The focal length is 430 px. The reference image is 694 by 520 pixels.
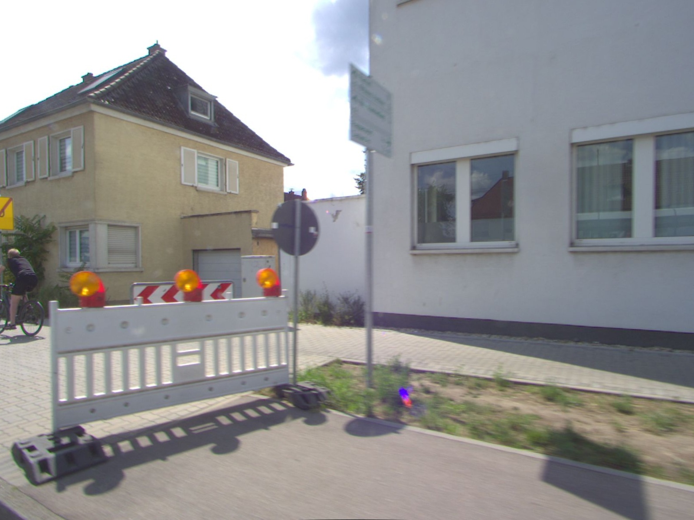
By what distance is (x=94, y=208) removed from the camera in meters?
13.1

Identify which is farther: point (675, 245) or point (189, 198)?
point (189, 198)

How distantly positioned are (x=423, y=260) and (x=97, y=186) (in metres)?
10.6

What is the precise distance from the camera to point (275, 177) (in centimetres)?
2003

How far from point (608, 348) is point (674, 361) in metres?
0.94

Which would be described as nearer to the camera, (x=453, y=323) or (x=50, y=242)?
(x=453, y=323)

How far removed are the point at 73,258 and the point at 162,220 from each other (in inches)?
121

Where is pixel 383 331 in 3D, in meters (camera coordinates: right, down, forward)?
(0.70, 1.32, 8.10)

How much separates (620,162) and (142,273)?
13636 mm

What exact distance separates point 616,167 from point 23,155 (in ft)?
62.9

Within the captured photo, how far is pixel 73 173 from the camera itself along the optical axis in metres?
13.6

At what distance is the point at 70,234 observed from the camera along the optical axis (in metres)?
14.3

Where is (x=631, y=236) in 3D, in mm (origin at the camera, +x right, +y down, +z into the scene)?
(4370, -343, 6510)

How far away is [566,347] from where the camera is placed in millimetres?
6495

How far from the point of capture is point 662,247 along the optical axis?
619 cm

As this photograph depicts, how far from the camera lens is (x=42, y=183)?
14730 mm

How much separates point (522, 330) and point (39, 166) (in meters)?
16.2

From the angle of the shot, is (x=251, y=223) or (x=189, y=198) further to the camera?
(x=189, y=198)

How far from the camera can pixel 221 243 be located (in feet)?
48.0

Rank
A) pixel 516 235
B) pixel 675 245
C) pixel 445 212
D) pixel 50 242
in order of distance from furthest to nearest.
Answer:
1. pixel 50 242
2. pixel 445 212
3. pixel 516 235
4. pixel 675 245

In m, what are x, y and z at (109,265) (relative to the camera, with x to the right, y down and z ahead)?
(-7.43, 0.19, 13.38)

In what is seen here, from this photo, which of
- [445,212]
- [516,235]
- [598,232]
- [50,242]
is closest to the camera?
[598,232]

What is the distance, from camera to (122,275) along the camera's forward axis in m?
13.7
